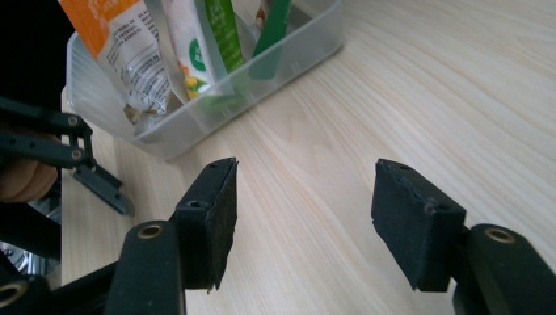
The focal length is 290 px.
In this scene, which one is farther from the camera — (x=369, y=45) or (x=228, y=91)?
(x=369, y=45)

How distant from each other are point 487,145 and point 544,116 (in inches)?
1.48

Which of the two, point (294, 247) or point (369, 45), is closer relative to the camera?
point (294, 247)

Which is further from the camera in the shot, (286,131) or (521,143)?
(286,131)

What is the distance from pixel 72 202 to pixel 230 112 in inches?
7.89

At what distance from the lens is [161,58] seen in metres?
0.255

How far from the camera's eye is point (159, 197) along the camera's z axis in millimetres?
261

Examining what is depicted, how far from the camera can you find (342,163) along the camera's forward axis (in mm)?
213

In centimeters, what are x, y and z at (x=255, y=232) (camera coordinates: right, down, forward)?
(-1.6, 5.5, 21.0)

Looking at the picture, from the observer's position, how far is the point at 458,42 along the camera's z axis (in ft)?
0.748

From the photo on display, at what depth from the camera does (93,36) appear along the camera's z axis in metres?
0.185

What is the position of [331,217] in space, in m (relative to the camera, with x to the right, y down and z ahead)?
(0.037, 0.040, 0.196)

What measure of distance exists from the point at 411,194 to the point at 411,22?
0.782ft

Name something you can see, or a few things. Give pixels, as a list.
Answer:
- clear plastic bin (196, 110)

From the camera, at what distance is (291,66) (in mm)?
254

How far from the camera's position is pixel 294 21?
1.049 feet

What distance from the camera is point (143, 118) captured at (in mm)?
239

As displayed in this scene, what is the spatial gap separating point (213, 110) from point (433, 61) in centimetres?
18.7
